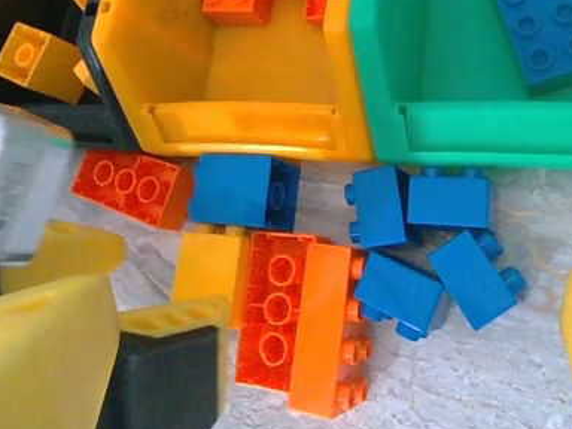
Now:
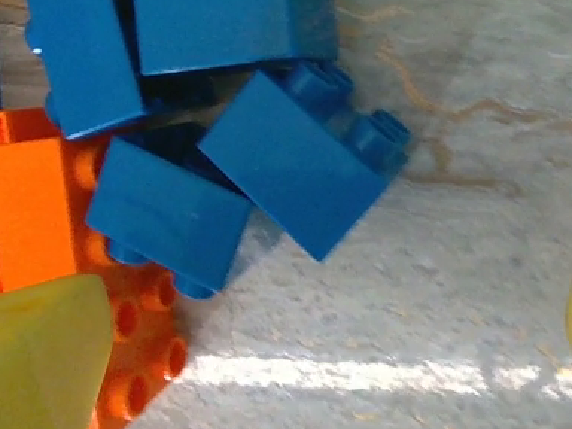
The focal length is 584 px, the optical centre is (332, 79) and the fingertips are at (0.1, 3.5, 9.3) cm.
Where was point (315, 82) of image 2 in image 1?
[491, 242]
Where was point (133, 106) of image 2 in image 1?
[401, 236]
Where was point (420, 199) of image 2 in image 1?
[535, 320]
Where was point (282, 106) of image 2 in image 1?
[475, 250]
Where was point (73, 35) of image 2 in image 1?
[375, 196]
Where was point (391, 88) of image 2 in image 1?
[524, 255]
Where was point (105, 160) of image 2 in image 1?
[366, 264]
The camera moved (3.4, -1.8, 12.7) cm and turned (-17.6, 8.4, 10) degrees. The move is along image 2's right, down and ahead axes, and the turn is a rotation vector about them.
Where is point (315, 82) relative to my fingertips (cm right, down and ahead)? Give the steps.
Same point in image 1: (491, 242)
Lens distortion: small
Without the rotation = (491, 242) rotated by (17.6, -8.4, -10) degrees = (407, 36)
Disparity in x = 407 - 315 = 92 px
Pixels from centre = 407 - 332 = 75 px
Depth = (focal length · move right - pixels from centre · move ahead) / disparity = (584 · 3.4 - 75 · 12.7) / 92 = (1985.6 - 952.5) / 92 = 1033.1 / 92 = 11.2 cm
Right of the camera = (x - centre x) · depth / focal length = (315 - 332) · 11.2 / 584 = -0.3 cm
Down from the camera = (y - centre y) · depth / focal length = (82 - 79) · 11.2 / 584 = 0.1 cm
Offset = (right, down, depth) - fingertips = (-0.3, 0.1, 11.2) - (0.1, 3.5, 9.3) = (-0.4, -3.4, 1.9) cm
Is that point where the fingertips would close? no
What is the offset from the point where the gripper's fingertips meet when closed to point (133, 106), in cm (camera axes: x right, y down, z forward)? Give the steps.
Same point in image 1: (401, 236)
Lens distortion: small
Without the rotation = (401, 236) rotated by (17.6, -8.4, -10) degrees = (324, 47)
Disparity in x = 324 - 133 = 191 px
Pixels from centre = 324 - 332 = -8 px
Depth = (focal length · move right - pixels from centre · move ahead) / disparity = (584 · 3.4 - (-8) · 12.7) / 191 = (1985.6 - (-101.6)) / 191 = 2087.2 / 191 = 10.9 cm
Right of the camera = (x - centre x) · depth / focal length = (133 - 332) · 10.9 / 584 = -3.7 cm
Down from the camera = (y - centre y) · depth / focal length = (106 - 79) · 10.9 / 584 = 0.5 cm
Offset = (right, down, depth) - fingertips = (-3.7, 0.5, 10.9) - (0.1, 3.5, 9.3) = (-3.8, -3.0, 1.6) cm
Is that point where the fingertips would close? no
